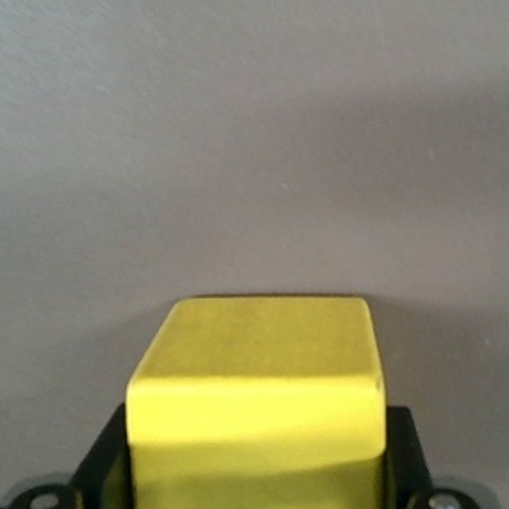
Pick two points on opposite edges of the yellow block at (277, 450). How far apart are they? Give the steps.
Actual size: about 4.7 cm
Endpoints: (133, 450), (383, 450)
Size in the image = 383 - 133 = 250 px
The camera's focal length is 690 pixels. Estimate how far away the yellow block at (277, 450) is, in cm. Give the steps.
Distance from the camera = focal length * actual size / size in the image = 690 * 4.7 / 250 = 13.0 cm
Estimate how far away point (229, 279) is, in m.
0.180
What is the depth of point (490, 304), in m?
0.179
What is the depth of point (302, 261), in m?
0.178
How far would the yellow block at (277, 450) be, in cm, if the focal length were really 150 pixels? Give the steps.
Distance from the camera = focal length * actual size / size in the image = 150 * 4.7 / 250 = 2.8 cm
